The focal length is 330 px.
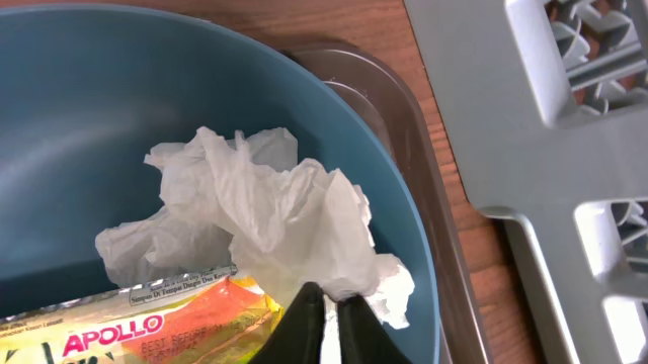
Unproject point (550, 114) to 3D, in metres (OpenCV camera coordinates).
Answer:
(0.095, -0.029, 0.138)

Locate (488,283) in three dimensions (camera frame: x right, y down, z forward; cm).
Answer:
(9.3, 5.8, 18.7)

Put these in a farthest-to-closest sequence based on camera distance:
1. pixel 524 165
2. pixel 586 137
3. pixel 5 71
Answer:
pixel 524 165
pixel 586 137
pixel 5 71

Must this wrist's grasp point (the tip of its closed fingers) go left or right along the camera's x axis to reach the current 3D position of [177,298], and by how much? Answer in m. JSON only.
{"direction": "left", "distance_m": 0.052}

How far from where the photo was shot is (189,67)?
0.395 ft

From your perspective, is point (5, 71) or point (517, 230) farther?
point (517, 230)

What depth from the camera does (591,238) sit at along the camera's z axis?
13.7 cm

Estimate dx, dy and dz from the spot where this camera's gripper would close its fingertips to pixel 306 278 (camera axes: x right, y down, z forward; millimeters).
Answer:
(-5, -4, 7)

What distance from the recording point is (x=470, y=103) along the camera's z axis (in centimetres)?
17.1

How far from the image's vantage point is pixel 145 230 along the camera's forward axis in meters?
0.125

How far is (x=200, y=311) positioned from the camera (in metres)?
0.118

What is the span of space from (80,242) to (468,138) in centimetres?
19.0

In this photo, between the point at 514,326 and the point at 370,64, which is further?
the point at 514,326

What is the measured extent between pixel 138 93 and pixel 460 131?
0.157 m

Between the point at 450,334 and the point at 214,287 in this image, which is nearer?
the point at 214,287

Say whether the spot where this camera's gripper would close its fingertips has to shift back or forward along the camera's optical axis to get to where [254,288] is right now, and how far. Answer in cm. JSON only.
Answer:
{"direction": "forward", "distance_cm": 2.6}

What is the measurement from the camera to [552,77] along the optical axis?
0.445ft

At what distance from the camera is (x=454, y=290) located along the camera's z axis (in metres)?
0.177

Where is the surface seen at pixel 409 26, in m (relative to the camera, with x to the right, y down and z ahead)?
(0.049, -0.091, 0.191)

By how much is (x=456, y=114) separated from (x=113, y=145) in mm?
168

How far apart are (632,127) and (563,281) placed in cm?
7.6

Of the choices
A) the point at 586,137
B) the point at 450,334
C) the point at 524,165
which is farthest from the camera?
the point at 450,334

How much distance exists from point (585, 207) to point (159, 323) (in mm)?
172

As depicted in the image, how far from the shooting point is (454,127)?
0.609 feet

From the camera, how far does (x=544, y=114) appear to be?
0.139 meters

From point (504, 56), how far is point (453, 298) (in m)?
0.125

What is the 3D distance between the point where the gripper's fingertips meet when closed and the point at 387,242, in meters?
0.044
